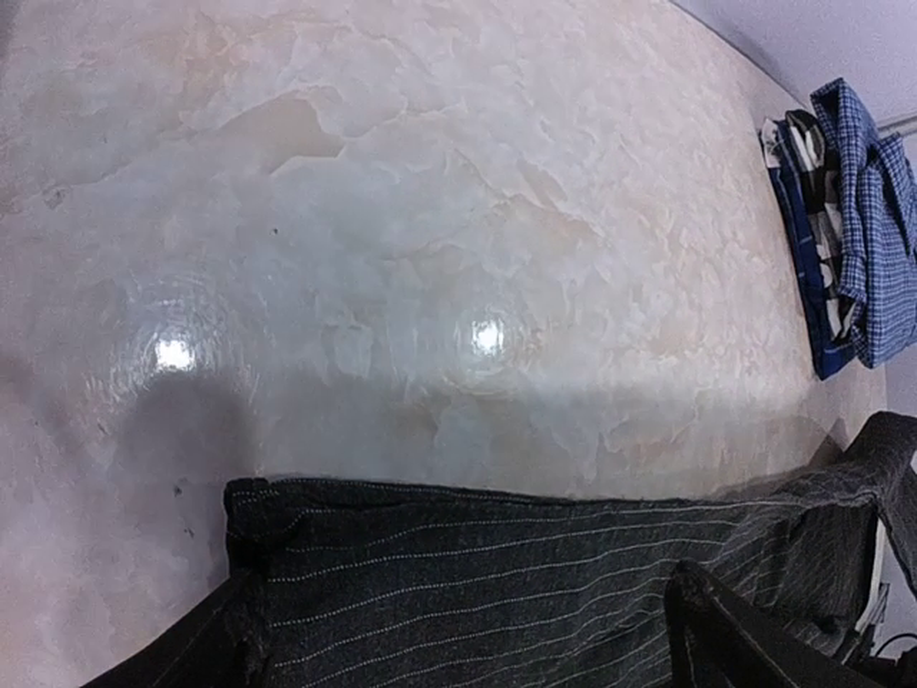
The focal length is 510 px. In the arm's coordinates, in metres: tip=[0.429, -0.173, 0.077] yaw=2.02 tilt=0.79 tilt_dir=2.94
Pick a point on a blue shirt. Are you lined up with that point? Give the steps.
Blue shirt: pixel (877, 178)
Where the gripper would land if lowered straight down: (362, 538)
Gap right in the image ≈ 0.381 m
Gap up in the image ≈ 0.205 m
Image right, in the arm's axes = (cos(yaw), sin(yaw)) = (cos(2.02), sin(2.02)) = (-0.434, 0.901)
Image up, in the arm's axes = (-sin(yaw), cos(yaw)) = (-0.901, -0.434)
Move = gap right × image right + gap up × image up = 0.381 × (-0.434, 0.901) + 0.205 × (-0.901, -0.434) = (-0.350, 0.254) m
New position = tip + move = (0.429, -0.173) + (-0.350, 0.254) = (0.079, 0.081) m
Length of the move = √((-0.350)² + 0.254²) = 0.432 m
Lined up (within 0.02 m)? 0.432 ≥ 0.02, so no
